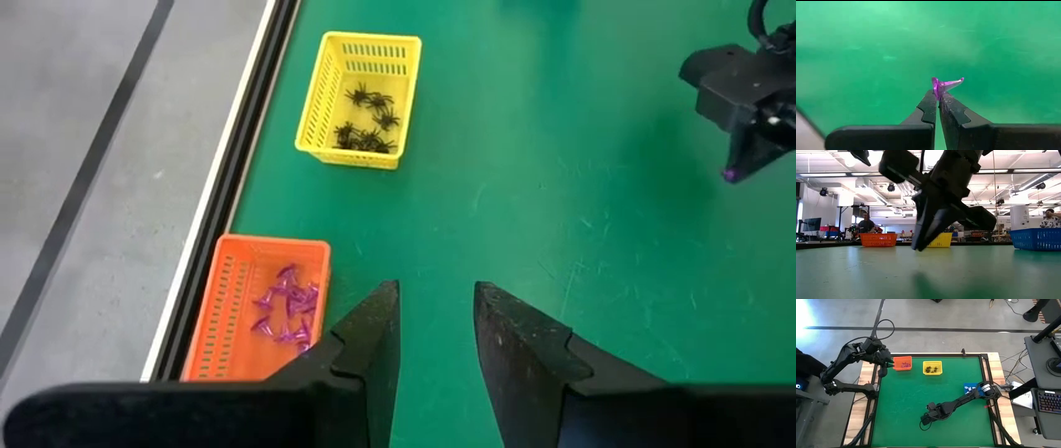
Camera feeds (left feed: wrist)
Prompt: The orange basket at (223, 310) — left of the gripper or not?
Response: yes

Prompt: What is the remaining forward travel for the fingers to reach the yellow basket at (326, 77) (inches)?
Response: roughly 15.7 inches

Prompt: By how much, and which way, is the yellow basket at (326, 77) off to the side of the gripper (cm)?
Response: left: 9.8 centimeters

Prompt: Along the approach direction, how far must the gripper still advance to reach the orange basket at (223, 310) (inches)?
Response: roughly 9.7 inches

